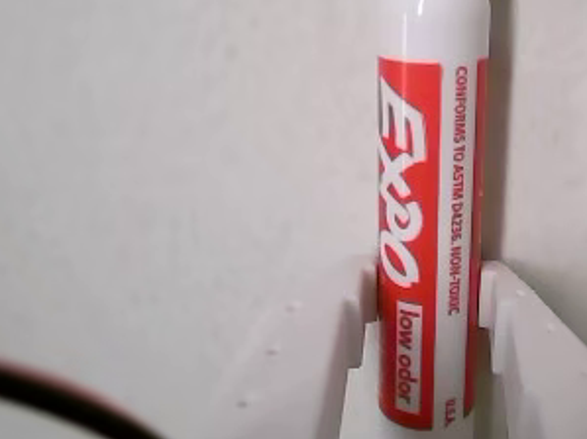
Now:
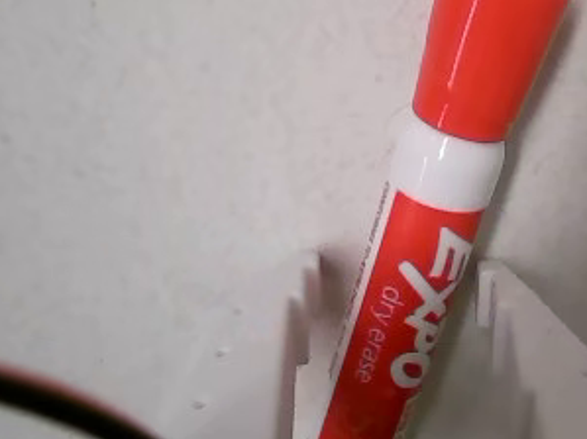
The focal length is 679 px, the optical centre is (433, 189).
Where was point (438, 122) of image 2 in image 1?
moved
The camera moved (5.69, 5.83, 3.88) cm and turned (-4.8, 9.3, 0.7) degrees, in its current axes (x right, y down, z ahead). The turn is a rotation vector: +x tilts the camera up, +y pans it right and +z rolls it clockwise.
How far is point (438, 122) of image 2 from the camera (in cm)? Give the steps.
In image 1: it moved, so can't triangulate
Depth by eye ≈ 11.2 cm
